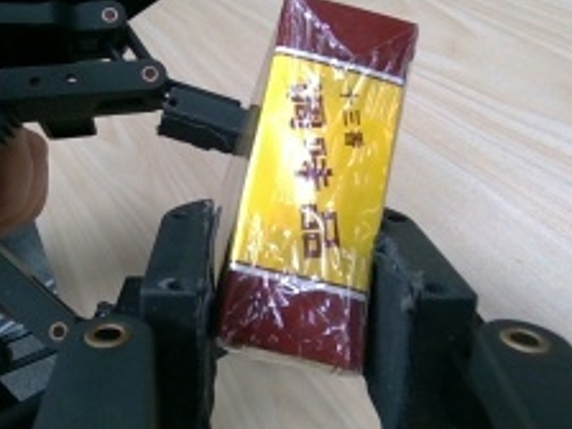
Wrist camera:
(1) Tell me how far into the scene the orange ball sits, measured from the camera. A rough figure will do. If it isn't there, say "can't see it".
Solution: can't see it
(2) What distance separates the box from the camera? A rough figure will do. If it isn't there, say "can't see it".
Solution: 9 cm
(3) Let me know the depth of the surface at <450, 141>. A rough figure will do.
Solution: 26 cm
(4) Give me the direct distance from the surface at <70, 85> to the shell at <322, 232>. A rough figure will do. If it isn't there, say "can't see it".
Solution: can't see it
(5) what is distance of the surface at <254, 243> to the camera
A rough figure will do.
Solution: 9 cm
